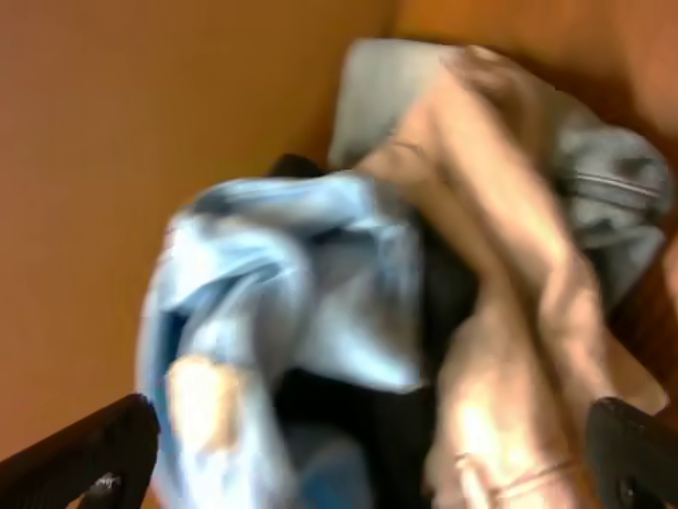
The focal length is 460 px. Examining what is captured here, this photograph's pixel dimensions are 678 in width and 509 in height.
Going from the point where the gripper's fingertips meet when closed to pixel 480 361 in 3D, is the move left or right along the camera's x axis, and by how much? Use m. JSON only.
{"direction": "right", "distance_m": 0.047}

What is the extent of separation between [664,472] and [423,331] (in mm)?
114

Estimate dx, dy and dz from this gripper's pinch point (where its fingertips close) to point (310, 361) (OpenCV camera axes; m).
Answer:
(-0.017, 0.006, 0.082)

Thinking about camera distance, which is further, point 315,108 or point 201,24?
point 315,108

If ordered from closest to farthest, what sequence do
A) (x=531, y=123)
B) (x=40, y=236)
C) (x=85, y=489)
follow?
(x=85, y=489)
(x=531, y=123)
(x=40, y=236)

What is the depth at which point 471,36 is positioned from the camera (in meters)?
0.28

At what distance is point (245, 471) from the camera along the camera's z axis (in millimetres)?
157

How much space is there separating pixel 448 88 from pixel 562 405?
0.13 metres

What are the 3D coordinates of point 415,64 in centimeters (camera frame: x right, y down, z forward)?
(5.0, -12.2, 29.0)

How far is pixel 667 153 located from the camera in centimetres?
17.8

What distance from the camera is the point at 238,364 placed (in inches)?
6.25

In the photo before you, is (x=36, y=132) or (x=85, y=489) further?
(x=36, y=132)

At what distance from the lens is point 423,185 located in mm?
192

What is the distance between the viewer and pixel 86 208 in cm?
35.3

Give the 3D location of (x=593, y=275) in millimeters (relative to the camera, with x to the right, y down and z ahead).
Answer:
(99, 8, 171)

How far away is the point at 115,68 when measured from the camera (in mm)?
310

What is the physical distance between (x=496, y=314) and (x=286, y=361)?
8.1 cm

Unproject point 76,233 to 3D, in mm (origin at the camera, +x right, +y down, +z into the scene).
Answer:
(-198, -16, 359)

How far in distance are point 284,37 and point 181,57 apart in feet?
0.26

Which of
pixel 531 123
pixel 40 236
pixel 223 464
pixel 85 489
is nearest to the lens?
pixel 85 489

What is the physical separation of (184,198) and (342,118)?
146mm

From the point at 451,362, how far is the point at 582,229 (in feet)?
0.24

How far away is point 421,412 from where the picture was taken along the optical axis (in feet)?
0.61

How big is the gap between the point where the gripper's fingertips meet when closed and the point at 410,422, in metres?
0.10

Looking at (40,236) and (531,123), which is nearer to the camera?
(531,123)

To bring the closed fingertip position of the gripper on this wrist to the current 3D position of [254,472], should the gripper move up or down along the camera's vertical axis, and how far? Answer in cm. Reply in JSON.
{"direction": "down", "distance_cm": 3.9}

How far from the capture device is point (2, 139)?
0.991ft
